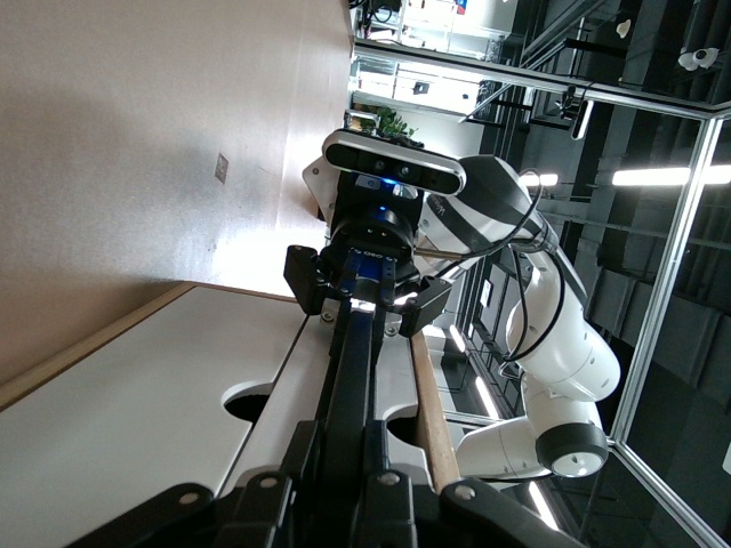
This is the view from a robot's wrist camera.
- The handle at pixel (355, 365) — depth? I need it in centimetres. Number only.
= 20.0
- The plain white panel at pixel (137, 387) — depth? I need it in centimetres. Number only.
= 21.9
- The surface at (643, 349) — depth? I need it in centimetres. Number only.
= 153.6
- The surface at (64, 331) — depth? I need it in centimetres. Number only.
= 23.4
